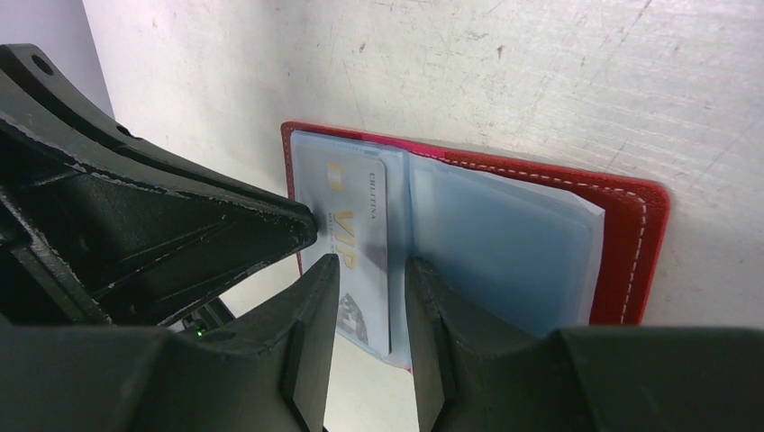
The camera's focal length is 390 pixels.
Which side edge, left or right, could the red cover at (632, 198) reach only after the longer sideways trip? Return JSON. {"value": "left"}
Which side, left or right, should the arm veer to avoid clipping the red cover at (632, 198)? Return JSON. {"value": "left"}
